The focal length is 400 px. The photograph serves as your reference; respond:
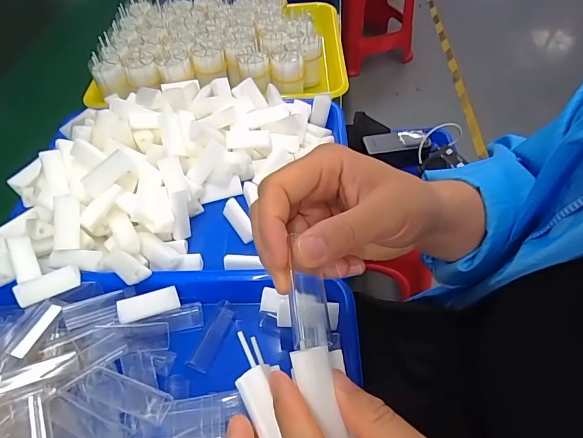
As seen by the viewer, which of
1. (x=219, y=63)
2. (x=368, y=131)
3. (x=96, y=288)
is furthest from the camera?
(x=368, y=131)

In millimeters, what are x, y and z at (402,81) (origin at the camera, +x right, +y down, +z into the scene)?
(494, -617, 1809)

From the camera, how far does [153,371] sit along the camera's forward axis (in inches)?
11.56

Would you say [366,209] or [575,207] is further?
[575,207]

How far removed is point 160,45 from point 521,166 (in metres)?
0.437

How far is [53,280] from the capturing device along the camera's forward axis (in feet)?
1.013

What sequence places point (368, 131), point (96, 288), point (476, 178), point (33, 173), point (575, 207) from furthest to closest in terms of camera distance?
point (368, 131)
point (33, 173)
point (96, 288)
point (476, 178)
point (575, 207)

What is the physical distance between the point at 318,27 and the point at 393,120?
1265mm

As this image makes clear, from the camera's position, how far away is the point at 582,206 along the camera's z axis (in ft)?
0.747

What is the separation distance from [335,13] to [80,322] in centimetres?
59.0

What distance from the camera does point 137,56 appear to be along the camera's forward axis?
0.488 m

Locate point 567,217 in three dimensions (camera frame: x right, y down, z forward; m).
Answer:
(0.160, -0.001, 0.237)

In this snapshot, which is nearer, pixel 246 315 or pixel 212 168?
pixel 246 315

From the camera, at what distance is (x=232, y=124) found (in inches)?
16.79

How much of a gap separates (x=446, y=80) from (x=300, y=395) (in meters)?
2.052

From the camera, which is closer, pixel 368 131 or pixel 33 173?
pixel 33 173

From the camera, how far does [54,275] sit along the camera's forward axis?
310 mm

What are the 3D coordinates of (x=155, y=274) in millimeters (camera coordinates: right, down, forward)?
(-112, 45, 322)

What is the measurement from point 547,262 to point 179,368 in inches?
10.14

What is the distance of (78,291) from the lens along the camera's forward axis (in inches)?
12.41

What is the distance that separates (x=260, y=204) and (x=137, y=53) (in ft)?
1.297

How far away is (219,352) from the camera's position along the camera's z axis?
312 millimetres

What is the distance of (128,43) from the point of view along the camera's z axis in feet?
1.691
